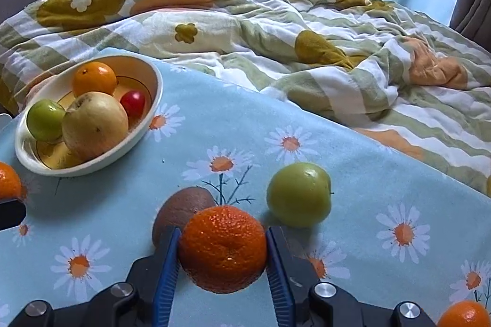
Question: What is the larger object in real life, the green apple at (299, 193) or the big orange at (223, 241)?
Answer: The green apple

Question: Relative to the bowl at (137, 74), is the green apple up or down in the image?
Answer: Down

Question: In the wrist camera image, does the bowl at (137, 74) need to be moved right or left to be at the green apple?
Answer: Right

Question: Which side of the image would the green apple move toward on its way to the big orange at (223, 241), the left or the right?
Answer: Left

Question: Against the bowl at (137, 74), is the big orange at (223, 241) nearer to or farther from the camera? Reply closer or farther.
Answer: Closer

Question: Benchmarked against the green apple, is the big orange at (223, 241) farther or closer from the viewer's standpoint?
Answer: Closer

